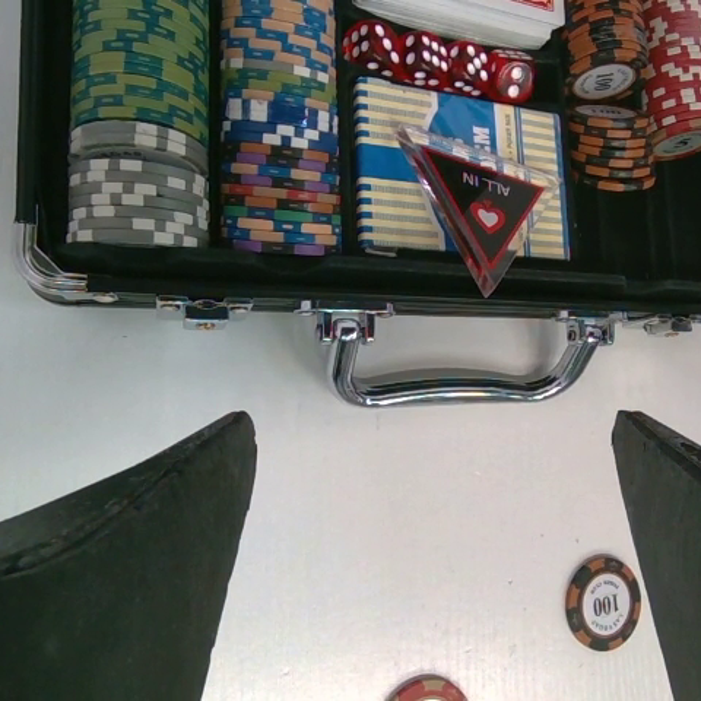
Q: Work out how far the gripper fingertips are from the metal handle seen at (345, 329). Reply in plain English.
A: The metal handle seen at (345, 329) sits 78 millimetres from the gripper's fingertips.
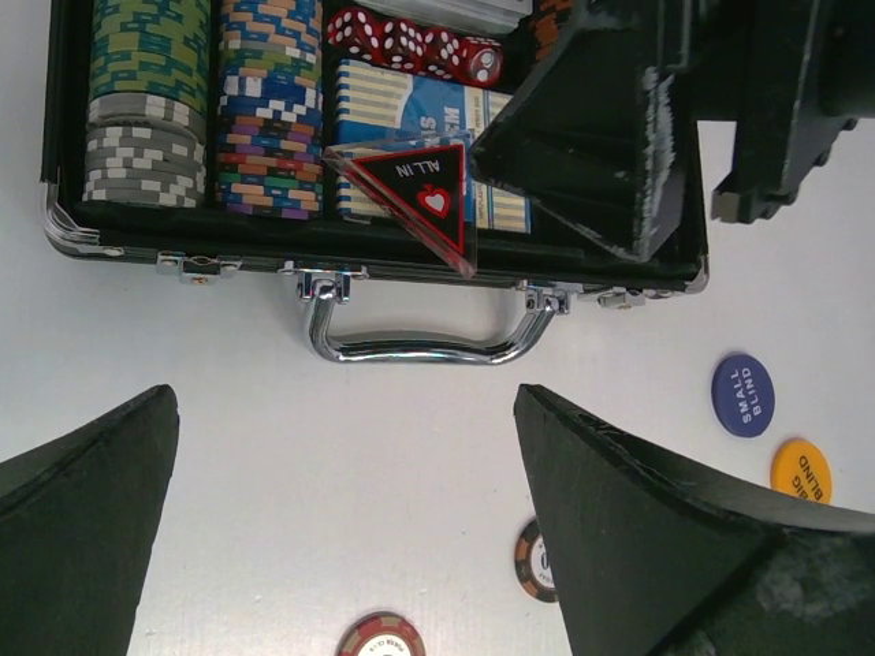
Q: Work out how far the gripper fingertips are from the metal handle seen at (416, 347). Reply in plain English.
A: The metal handle seen at (416, 347) sits 113 millimetres from the gripper's fingertips.
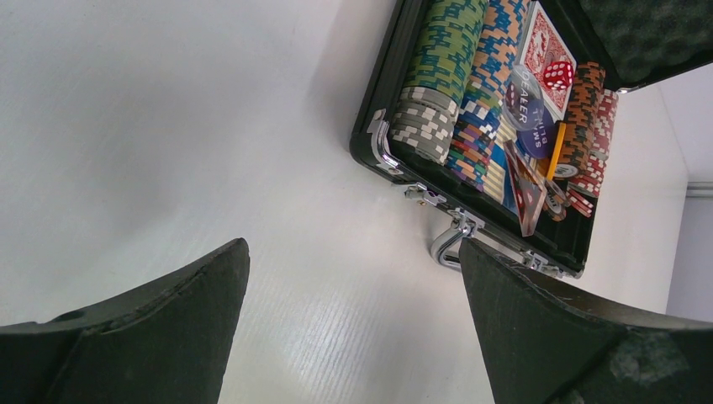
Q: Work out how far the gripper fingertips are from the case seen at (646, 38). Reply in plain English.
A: The case seen at (646, 38) sits 374 millimetres from the gripper's fingertips.
